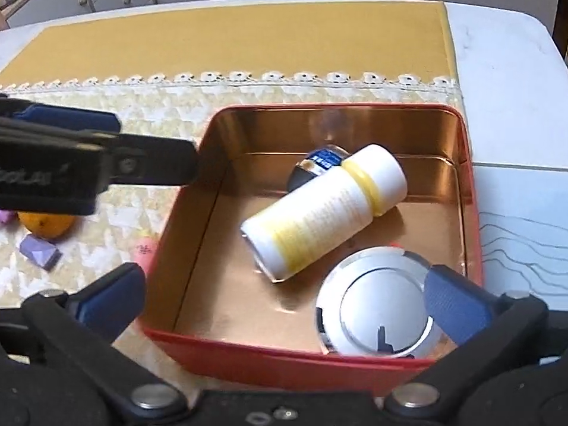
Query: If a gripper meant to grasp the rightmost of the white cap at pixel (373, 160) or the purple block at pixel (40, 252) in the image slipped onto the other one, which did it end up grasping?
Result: The purple block.
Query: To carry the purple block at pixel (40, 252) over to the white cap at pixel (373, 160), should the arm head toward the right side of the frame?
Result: Yes.
